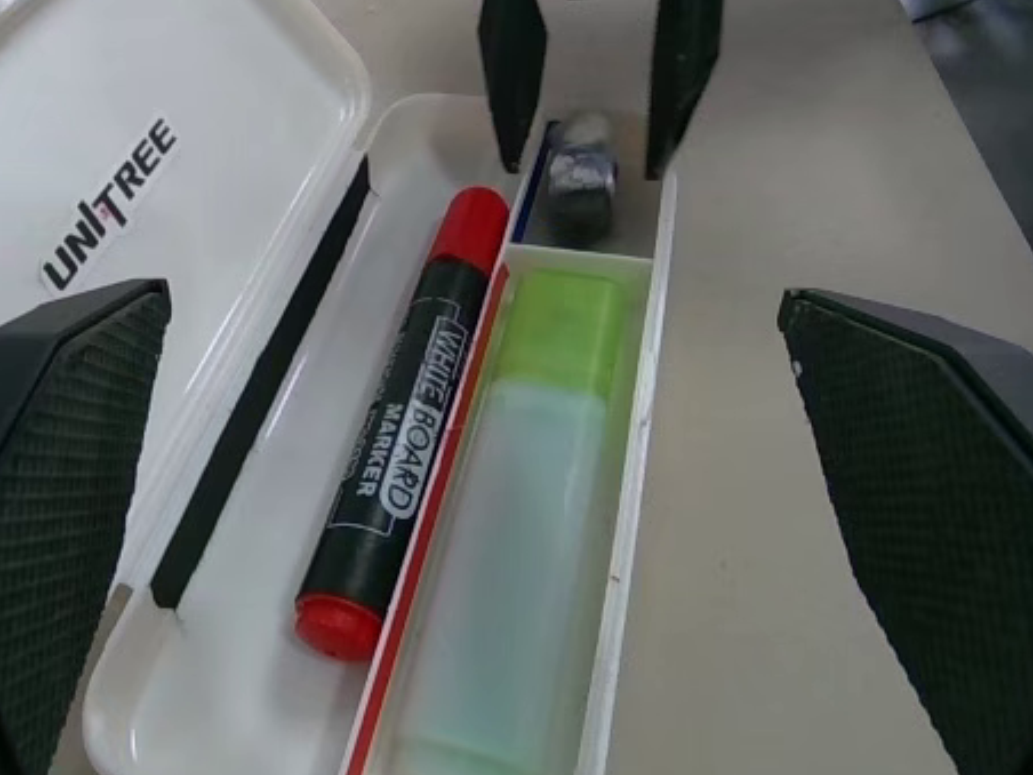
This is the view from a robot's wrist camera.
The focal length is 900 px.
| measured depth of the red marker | 19.7 cm |
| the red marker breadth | 1.7 cm |
